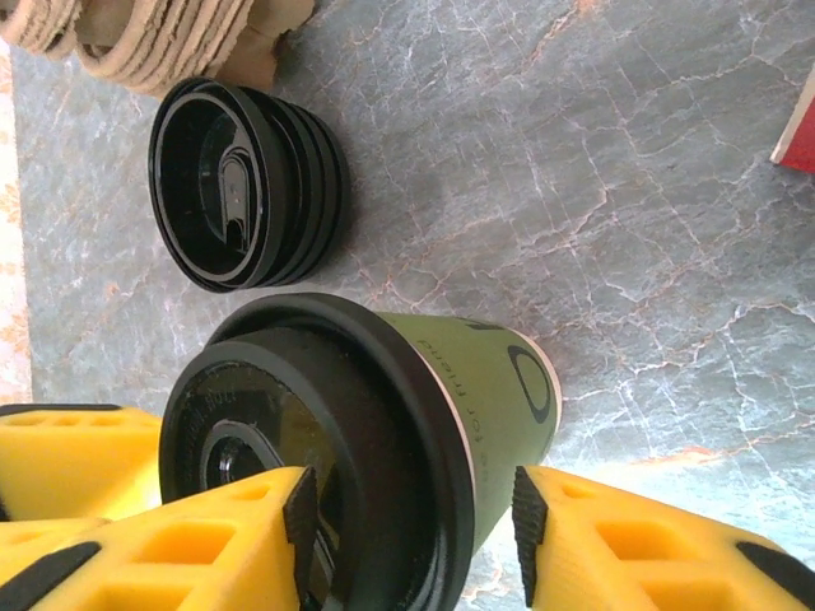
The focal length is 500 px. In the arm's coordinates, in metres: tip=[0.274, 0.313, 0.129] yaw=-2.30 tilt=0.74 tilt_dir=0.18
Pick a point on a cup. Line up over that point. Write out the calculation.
Cup: pixel (484, 383)
Where the gripper would land: (414, 488)
Offset right in the picture ≈ -0.006 m (measured parallel to the ground, though from here the point appears right of the landing spot)
Offset up in the picture ≈ 0.013 m
Picture right, in the arm's axes = (cos(yaw), sin(yaw)) = (cos(-2.30), sin(-2.30)) = (-0.666, -0.746)
Picture up, in the arm's axes = (-sin(yaw), cos(yaw)) = (0.746, -0.666)
Move = offset right * picture right + offset up * picture up = -0.006 * (-0.666, -0.746) + 0.013 * (0.746, -0.666) = (0.014, -0.004) m
Goal = tip + move = (0.274, 0.313) + (0.014, -0.004) = (0.288, 0.309) m
Distance to move = sqrt(0.014^2 + (-0.004)^2) = 0.015 m
Already lined up (within 0.02 m)? 0.015 < 0.02, so yes
